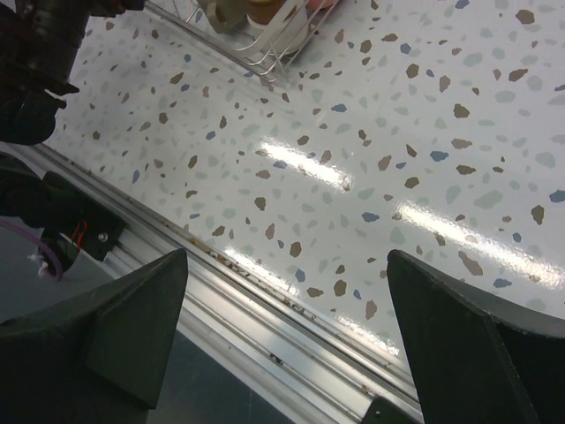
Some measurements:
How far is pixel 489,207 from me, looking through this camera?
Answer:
Approximately 0.36 meters
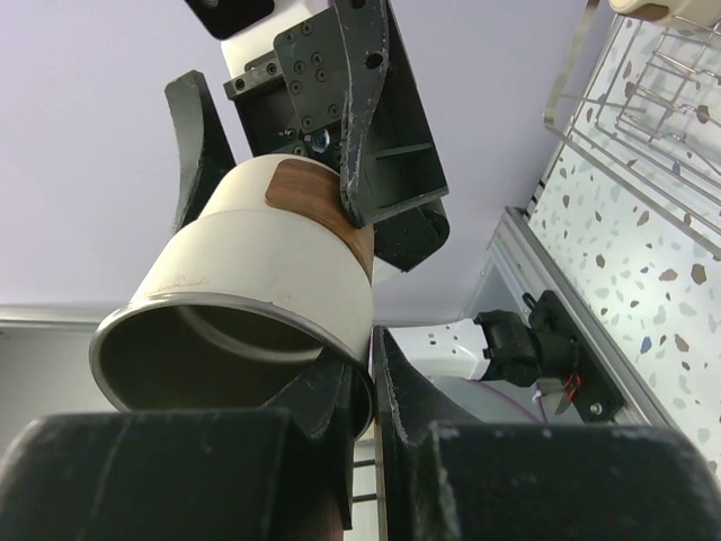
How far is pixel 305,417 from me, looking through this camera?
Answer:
Approximately 0.07 meters
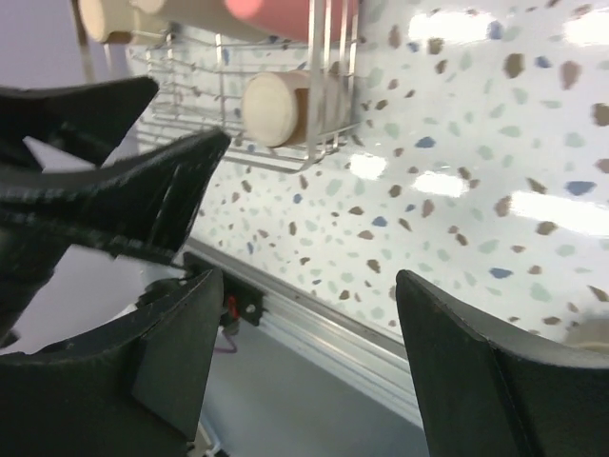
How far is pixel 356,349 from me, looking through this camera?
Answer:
Approximately 0.51 meters
